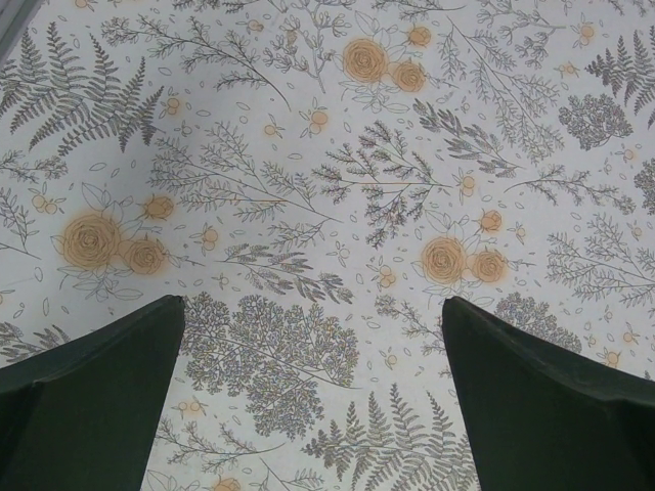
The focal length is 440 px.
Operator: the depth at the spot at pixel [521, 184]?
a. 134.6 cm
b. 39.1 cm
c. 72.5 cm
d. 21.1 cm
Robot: b
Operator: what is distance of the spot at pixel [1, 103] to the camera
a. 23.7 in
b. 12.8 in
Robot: b
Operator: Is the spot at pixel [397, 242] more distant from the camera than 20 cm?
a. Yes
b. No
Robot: a
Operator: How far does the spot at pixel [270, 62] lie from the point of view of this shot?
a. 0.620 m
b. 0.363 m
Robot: b
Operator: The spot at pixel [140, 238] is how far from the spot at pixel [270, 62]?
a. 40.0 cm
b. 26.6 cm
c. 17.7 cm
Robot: c
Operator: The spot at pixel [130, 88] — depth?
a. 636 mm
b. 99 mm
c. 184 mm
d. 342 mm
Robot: d
